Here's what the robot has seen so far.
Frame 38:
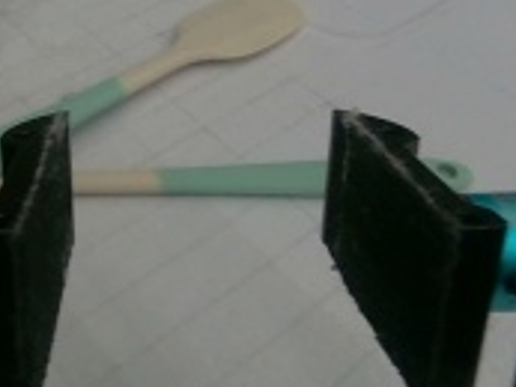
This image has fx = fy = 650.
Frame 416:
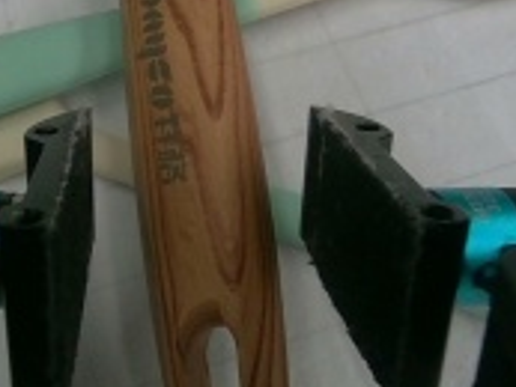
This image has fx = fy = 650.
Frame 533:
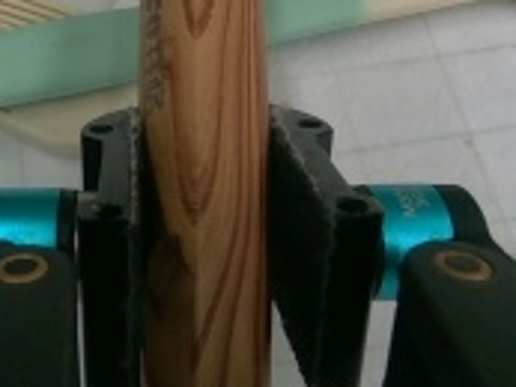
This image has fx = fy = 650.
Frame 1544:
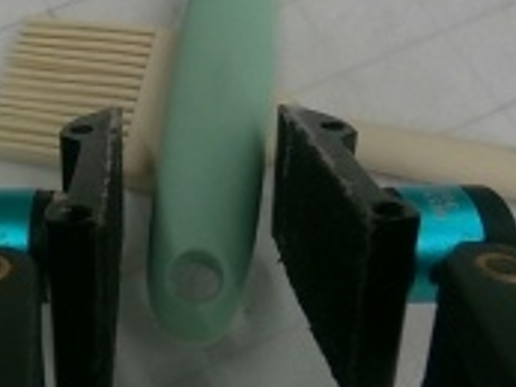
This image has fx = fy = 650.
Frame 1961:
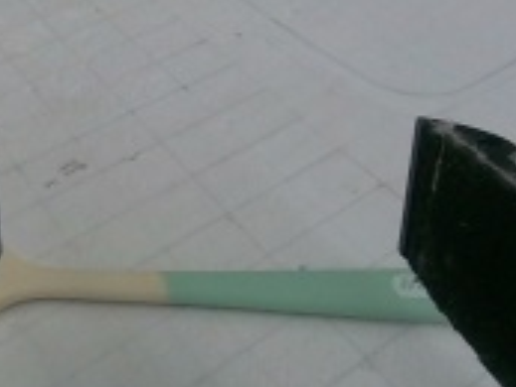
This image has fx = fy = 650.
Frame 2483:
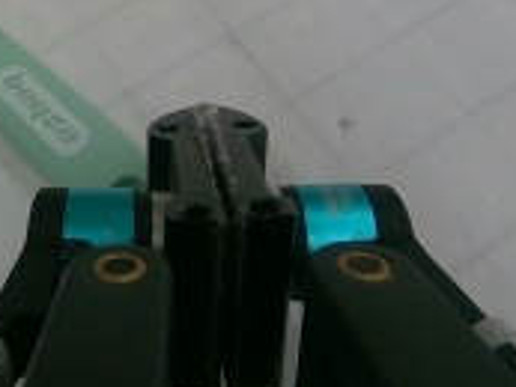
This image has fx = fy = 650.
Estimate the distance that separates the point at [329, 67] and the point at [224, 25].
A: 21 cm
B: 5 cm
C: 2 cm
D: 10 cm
C
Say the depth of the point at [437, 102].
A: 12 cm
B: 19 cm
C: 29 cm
A
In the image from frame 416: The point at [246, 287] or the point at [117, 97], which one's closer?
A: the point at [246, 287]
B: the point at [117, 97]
A
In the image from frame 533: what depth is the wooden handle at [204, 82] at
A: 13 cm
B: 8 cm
B
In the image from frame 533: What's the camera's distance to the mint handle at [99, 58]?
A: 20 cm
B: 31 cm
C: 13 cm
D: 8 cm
C
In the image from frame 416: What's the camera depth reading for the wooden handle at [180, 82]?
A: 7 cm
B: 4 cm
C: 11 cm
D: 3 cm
C
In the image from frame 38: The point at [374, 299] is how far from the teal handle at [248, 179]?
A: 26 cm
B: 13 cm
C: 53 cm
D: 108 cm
B
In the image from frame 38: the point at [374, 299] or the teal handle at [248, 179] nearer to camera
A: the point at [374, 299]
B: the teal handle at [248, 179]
A
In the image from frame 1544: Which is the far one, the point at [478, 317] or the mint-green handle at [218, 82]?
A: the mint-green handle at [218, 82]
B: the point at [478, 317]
A
